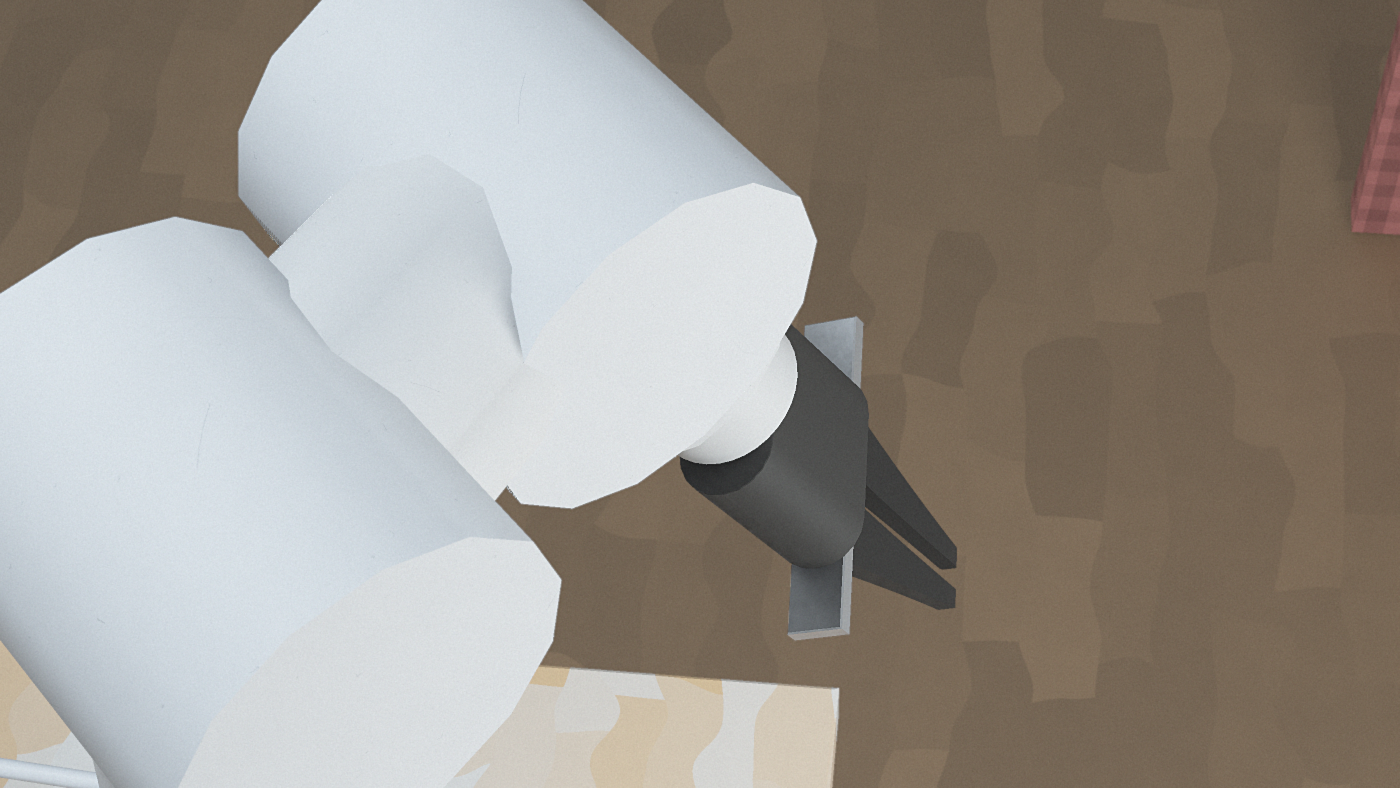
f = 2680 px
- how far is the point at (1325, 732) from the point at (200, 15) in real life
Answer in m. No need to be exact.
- 1.2 meters
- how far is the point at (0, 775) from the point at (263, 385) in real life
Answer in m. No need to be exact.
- 0.6 meters
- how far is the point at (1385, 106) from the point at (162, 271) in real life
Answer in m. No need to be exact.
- 1.7 meters
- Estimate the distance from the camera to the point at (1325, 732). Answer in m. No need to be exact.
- 2.0 meters
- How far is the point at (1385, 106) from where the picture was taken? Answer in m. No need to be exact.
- 2.2 meters
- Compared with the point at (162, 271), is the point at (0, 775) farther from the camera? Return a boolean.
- True
